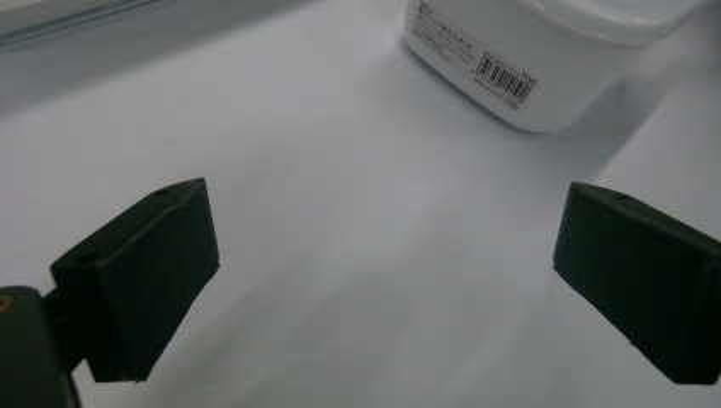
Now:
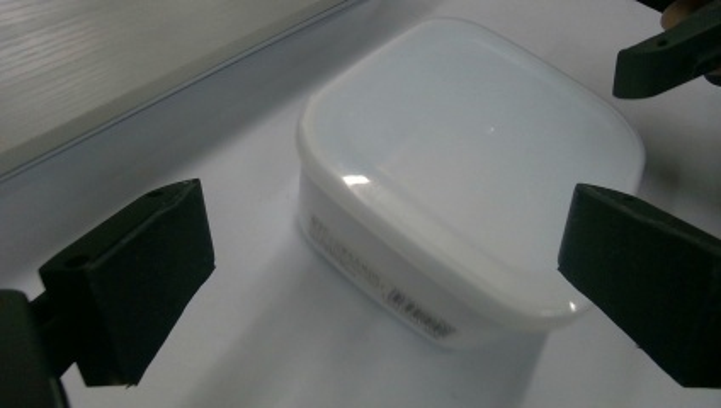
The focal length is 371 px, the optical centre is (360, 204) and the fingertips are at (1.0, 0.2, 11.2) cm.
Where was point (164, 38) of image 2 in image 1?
out of view
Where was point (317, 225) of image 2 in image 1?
[422, 10]
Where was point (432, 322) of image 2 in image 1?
[515, 82]
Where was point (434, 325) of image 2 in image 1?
[516, 87]
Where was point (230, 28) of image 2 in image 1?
out of view
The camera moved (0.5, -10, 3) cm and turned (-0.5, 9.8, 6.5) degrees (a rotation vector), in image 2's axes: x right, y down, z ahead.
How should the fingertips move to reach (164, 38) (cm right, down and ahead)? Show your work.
Match in image 1: out of view, so can't triangulate
Estimated depth ≈ 20.1 cm
Right of the camera ≈ -10.8 cm
Down from the camera ≈ -9.1 cm
Offset = (right, down, depth) - fingertips = (-10.8, -9.1, 20.1) - (1.0, 0.2, 11.2) = (-11.8, -9.3, 8.9) cm
Between the fingers? no
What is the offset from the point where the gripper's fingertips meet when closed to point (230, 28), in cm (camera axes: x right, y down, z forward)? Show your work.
Match in image 1: out of view, so can't triangulate
Estimated depth ≈ 21.8 cm
Right of the camera ≈ -7.7 cm
Down from the camera ≈ -10.5 cm
Offset = (right, down, depth) - fingertips = (-7.7, -10.5, 21.8) - (1.0, 0.2, 11.2) = (-8.7, -10.7, 10.6) cm
Between the fingers? no
